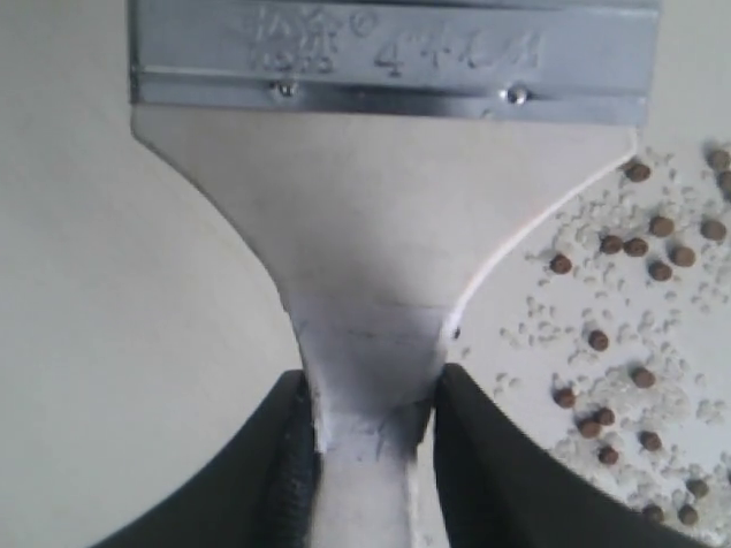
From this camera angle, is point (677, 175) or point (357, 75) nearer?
point (357, 75)

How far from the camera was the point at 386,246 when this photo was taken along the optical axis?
10.4cm

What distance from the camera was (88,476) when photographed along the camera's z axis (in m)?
0.223

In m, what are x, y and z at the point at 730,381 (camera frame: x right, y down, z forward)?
(0.142, 0.042, 0.225)

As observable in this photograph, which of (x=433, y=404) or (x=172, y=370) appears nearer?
(x=433, y=404)

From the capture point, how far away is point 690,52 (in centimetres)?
20.2

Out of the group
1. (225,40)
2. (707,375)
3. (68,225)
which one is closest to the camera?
(225,40)

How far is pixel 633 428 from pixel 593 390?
0.075 ft

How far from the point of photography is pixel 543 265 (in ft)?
0.701

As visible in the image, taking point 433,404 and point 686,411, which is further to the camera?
point 686,411

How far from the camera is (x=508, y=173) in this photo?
10.0 centimetres

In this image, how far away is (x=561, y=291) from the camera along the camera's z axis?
0.216 meters

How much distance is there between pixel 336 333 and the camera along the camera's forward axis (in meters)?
0.108

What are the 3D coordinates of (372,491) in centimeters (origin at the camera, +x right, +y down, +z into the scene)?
(0.1, 4.4, 11.7)

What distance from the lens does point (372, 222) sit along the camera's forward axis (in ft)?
0.337

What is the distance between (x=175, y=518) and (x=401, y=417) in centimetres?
5.2

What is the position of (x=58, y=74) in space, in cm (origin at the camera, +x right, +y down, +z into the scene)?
(-10.6, -6.9, 19.4)

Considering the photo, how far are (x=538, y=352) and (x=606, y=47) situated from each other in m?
0.145

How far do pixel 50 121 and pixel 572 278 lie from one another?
0.196 metres

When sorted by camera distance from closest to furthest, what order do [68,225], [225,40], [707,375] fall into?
[225,40], [68,225], [707,375]

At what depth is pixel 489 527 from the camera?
0.075 meters
